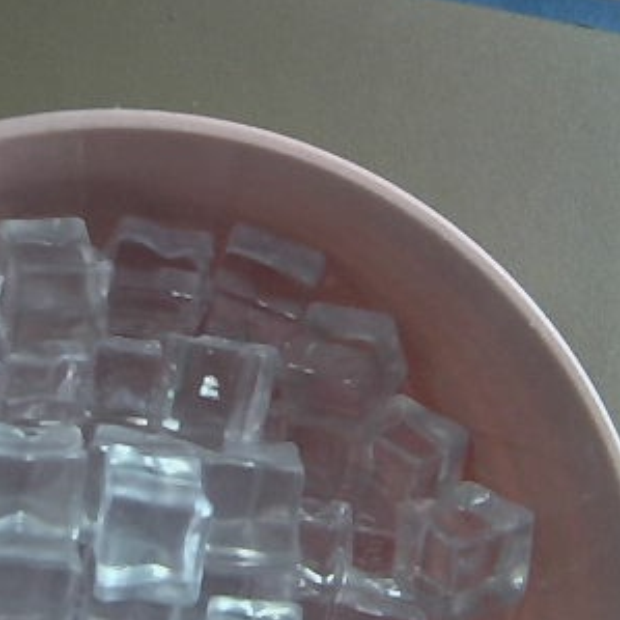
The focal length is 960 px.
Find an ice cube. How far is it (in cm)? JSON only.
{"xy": [463, 540], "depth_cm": 21.6}
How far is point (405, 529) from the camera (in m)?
0.22
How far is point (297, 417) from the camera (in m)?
0.22
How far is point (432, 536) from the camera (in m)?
0.22
